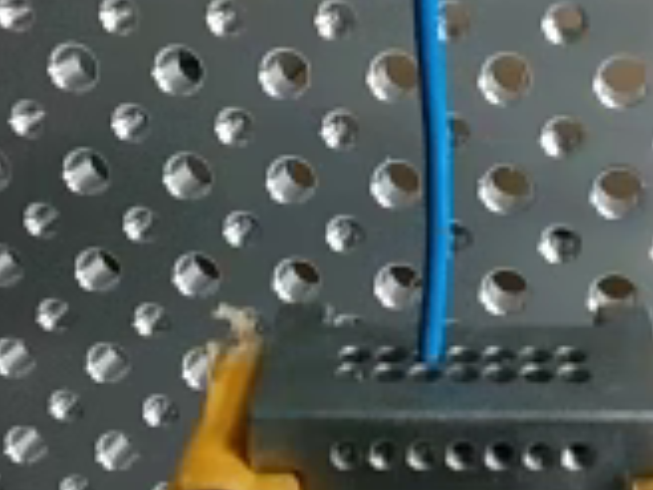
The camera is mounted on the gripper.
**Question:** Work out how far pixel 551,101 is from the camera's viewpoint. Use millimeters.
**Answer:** 206 mm.

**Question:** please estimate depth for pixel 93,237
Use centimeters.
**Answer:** 23.7 cm.

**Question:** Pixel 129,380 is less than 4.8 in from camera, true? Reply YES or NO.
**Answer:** NO.

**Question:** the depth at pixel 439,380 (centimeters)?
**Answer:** 12.3 cm.

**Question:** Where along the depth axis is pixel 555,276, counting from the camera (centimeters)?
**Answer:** 21.6 cm.

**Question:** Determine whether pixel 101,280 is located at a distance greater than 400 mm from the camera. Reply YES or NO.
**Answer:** NO.

